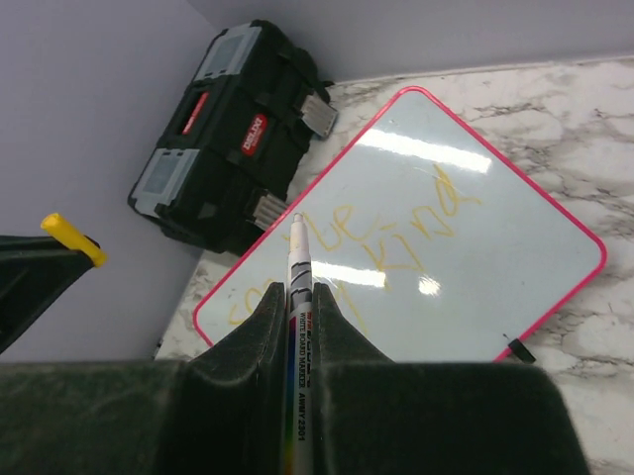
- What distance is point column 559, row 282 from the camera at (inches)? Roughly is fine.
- The camera is 17 inches from point column 559, row 282.
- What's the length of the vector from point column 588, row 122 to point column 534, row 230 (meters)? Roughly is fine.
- ~0.20 meters
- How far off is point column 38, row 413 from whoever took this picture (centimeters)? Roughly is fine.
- Roughly 3 centimeters from the viewpoint.
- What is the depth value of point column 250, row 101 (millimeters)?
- 667 millimeters from the camera.
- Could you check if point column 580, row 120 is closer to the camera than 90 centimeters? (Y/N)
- Y
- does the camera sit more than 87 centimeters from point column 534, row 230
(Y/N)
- N
